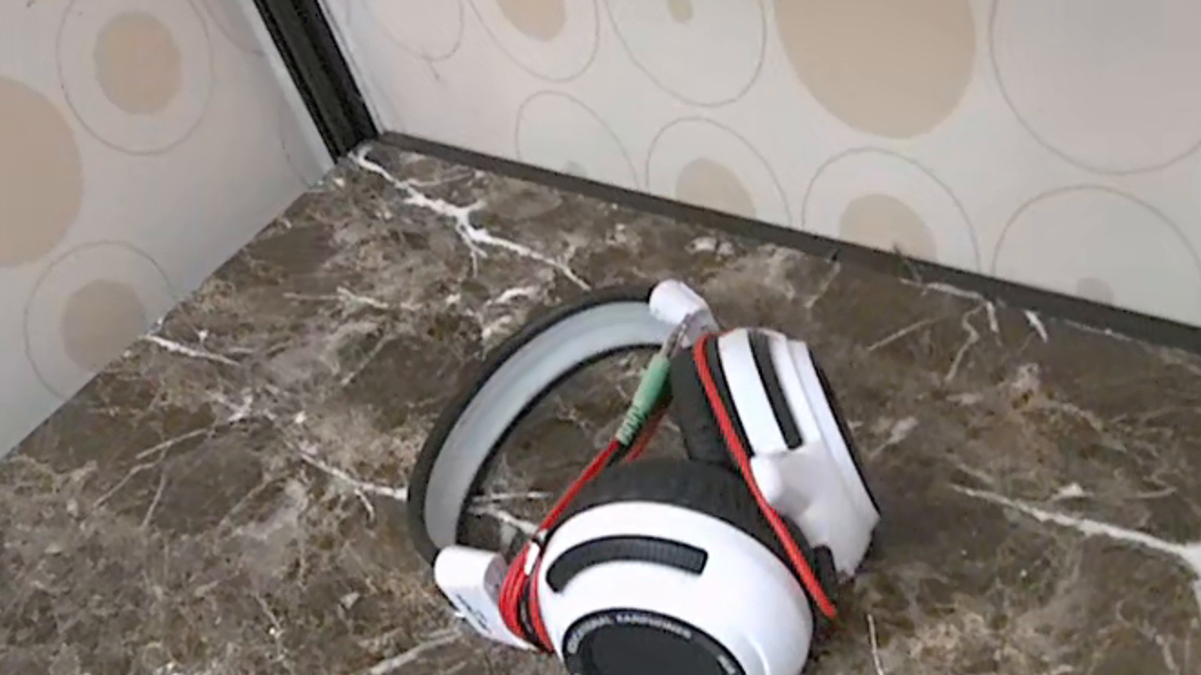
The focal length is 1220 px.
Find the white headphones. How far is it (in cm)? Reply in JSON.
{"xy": [670, 581], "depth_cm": 39.3}
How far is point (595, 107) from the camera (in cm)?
71.7
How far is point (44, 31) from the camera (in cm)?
72.6
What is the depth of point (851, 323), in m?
0.577
